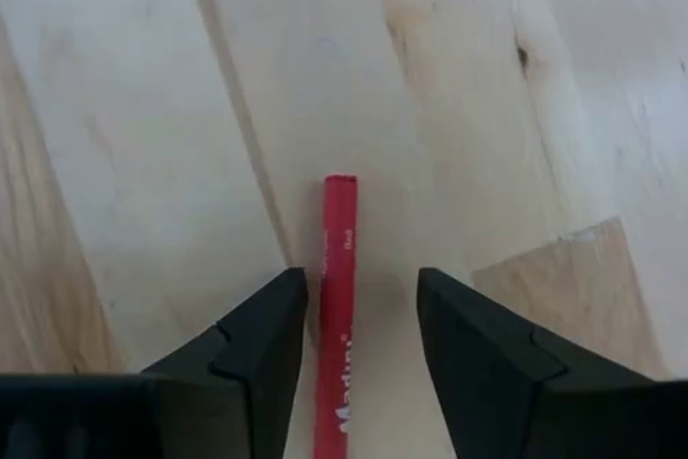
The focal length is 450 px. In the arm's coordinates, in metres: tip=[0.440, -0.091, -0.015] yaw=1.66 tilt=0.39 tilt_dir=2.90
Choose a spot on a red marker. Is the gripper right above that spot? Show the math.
Red marker: at (337, 284)
Going straight down, the gripper lands at: (362, 292)
Error right in the image ≈ -0.009 m
Error up in the image ≈ 0.004 m
Image right, in the arm's axes = (cos(yaw), sin(yaw)) = (cos(1.66), sin(1.66)) = (-0.089, 0.996)
Image up, in the arm's axes = (-sin(yaw), cos(yaw)) = (-0.996, -0.089)
Move = error right × image right + error up × image up = -0.009 × (-0.089, 0.996) + 0.004 × (-0.996, -0.089) = (-0.003, -0.009) m
Goal = tip + move = (0.440, -0.091) + (-0.003, -0.009) = (0.437, -0.100) m
Distance to move = √((-0.003)² + (-0.009)²) = 0.009 m
Lined up (within 0.02 m)? 0.009 < 0.02, so yes
